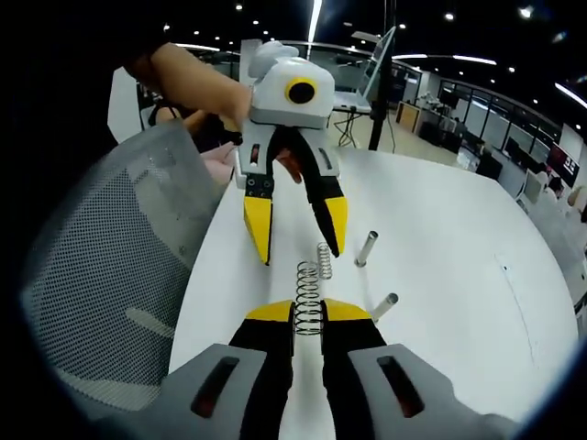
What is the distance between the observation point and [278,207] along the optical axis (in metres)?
0.330

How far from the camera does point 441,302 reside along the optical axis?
0.199 metres

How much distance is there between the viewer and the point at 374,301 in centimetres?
20.8

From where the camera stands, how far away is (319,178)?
6.49 inches

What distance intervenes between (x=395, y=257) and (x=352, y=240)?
2.83 inches

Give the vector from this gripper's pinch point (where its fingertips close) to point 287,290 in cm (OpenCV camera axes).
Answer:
(-2.0, 2.5, 9.1)

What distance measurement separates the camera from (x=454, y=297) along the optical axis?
0.202 metres

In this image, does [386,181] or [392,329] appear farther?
[386,181]

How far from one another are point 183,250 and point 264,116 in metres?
0.210

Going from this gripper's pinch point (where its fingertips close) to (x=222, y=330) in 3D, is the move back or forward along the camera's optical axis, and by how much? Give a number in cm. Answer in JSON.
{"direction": "forward", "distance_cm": 4.3}

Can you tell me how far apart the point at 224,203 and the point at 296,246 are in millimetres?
158

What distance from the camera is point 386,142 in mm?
3236

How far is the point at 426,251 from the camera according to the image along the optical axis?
27.2 centimetres

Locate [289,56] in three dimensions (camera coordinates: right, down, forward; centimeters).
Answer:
(-1.1, -14.9, 13.5)

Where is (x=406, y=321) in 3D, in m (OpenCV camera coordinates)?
(0.127, 0.127, 0.184)

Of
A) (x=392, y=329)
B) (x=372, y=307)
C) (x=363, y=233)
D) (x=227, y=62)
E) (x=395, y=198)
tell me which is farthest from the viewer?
(x=227, y=62)

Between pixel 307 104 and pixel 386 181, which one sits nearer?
pixel 307 104

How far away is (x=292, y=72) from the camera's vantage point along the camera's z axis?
0.123 metres

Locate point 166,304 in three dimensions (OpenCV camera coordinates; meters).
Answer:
(-0.169, 0.111, 0.181)

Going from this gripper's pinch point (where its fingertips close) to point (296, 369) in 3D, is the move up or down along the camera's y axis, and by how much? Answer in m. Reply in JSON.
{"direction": "down", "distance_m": 0.087}

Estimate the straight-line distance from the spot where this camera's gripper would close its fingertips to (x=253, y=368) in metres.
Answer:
0.084

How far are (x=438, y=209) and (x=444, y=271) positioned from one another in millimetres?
190

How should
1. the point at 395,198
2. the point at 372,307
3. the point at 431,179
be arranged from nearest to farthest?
the point at 372,307 → the point at 395,198 → the point at 431,179

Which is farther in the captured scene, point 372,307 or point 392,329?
point 372,307

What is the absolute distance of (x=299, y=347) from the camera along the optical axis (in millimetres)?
164

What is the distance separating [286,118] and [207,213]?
0.219 meters

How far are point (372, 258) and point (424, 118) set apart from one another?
5.275 m
